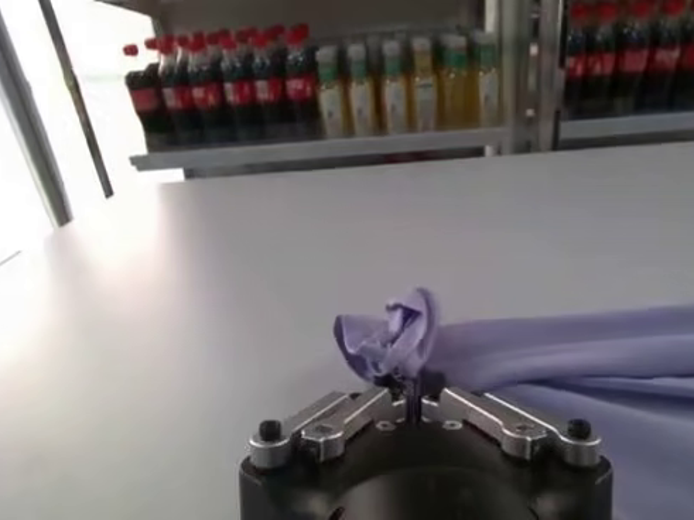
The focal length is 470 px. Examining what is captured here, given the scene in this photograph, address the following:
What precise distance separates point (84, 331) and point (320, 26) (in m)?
1.224

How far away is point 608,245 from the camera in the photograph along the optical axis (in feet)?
1.146

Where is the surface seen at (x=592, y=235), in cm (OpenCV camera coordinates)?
(20.1, -2.0, 36.6)

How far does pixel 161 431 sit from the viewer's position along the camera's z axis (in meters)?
0.231

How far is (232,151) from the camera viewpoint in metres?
1.106

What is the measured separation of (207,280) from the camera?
0.365 meters

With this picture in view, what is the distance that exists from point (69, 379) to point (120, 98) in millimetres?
1104

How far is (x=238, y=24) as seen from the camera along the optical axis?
1335mm

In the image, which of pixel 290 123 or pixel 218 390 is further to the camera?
pixel 290 123

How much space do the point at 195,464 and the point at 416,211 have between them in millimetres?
307

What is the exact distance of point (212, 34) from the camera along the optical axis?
1180 mm

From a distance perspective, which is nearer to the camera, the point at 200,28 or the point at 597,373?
the point at 597,373

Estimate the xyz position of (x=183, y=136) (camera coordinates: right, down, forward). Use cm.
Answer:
(-38.3, -29.0, 113.0)

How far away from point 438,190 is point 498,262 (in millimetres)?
169

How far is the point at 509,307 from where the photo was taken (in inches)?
11.46

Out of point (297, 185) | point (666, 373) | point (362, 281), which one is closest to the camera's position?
point (666, 373)

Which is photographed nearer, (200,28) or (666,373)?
(666,373)

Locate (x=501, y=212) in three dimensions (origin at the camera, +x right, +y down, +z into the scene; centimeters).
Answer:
(14.4, -4.4, 42.6)

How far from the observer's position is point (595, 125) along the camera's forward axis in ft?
3.400

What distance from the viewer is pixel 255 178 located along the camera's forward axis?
1.931 ft

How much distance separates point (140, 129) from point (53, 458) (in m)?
1.122

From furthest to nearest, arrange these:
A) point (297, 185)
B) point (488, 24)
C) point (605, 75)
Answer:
point (488, 24) > point (605, 75) > point (297, 185)

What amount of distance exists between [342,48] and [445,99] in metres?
0.265
